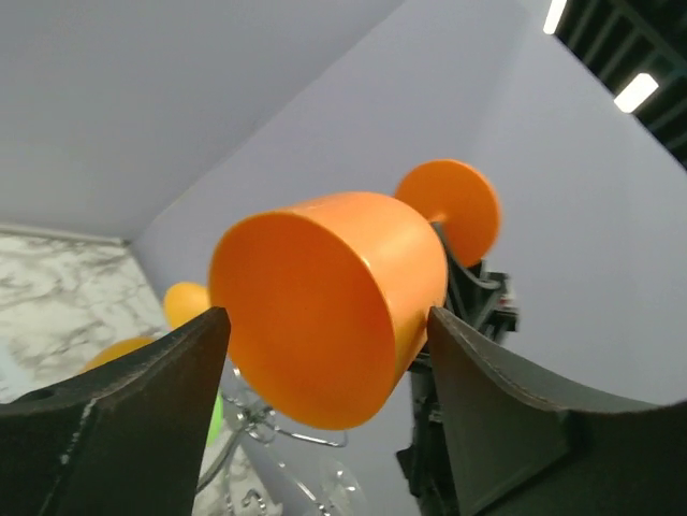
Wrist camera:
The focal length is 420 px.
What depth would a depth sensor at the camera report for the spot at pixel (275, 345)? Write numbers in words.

six inches

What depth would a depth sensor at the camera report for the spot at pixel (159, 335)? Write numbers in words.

thirty-three inches

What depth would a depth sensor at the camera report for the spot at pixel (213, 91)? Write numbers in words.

twenty-nine inches

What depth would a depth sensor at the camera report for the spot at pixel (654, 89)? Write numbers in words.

ninety-two inches

